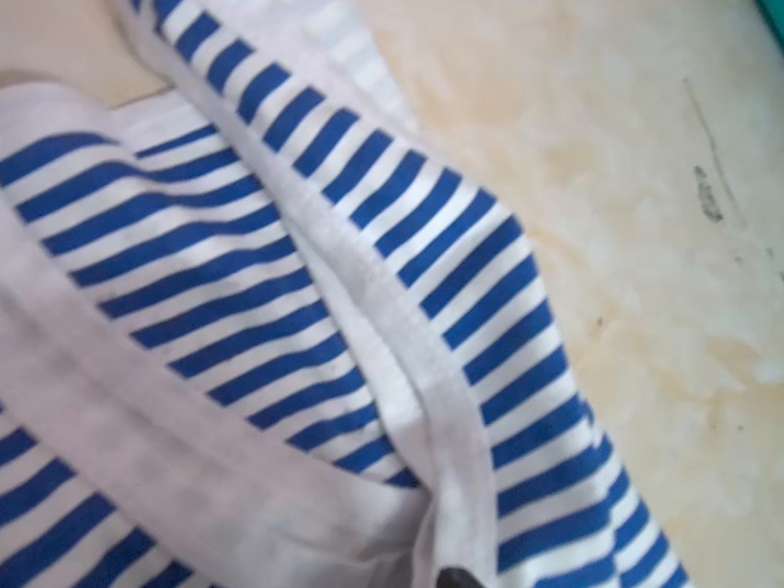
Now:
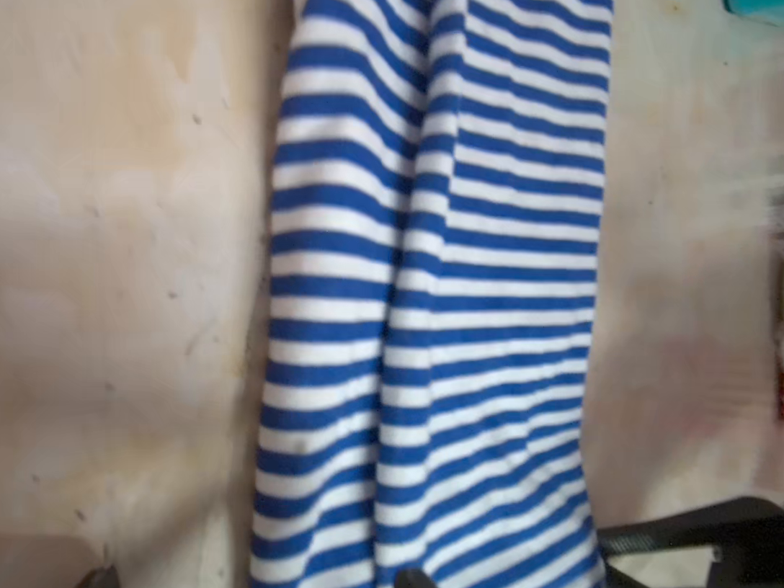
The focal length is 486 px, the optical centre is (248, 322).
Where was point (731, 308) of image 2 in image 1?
out of view
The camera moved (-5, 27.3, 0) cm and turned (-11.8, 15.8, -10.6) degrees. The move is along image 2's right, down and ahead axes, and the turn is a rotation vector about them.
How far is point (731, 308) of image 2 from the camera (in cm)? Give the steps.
In image 1: out of view, so can't triangulate
Depth by eye ≈ 34.2 cm
